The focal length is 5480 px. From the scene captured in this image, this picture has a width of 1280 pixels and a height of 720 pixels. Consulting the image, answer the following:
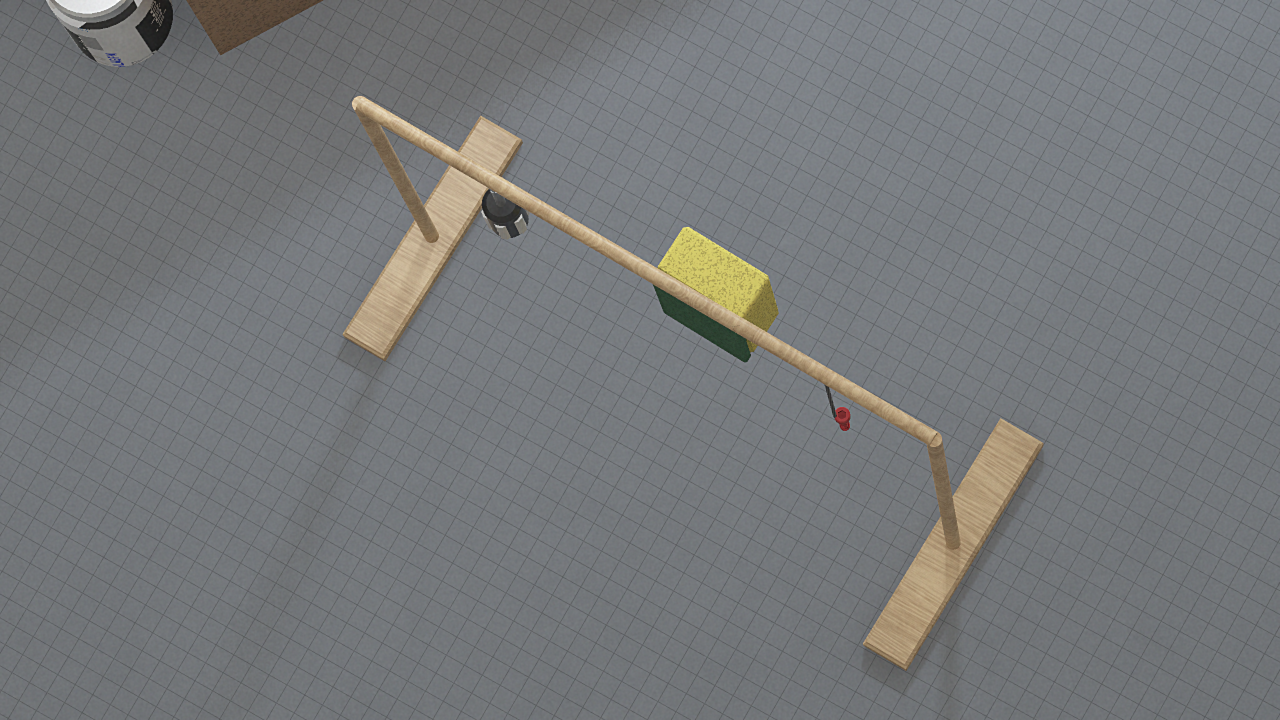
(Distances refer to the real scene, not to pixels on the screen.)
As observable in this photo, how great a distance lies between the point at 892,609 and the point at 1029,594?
0.273ft

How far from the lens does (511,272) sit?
335.5 centimetres

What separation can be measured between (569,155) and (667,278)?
0.378 m

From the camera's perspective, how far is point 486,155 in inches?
132.27

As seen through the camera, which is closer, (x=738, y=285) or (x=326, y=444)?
(x=738, y=285)

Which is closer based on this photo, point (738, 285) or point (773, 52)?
point (738, 285)

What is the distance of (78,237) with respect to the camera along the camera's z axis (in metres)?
3.384

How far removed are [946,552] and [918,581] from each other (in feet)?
0.080

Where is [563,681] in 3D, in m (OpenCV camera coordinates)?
(-0.046, 0.193, 3.299)

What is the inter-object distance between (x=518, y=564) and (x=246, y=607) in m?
0.168

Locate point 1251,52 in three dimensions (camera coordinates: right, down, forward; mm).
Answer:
(373, -188, 3343)

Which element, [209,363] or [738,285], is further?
[209,363]

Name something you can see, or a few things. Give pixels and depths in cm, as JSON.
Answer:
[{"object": "sponge", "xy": [718, 286], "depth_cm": 301.4}]

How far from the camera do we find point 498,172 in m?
3.358

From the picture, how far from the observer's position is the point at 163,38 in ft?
11.135

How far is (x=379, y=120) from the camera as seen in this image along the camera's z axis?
3.037 metres

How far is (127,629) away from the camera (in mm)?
3330

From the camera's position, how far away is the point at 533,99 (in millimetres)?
3377
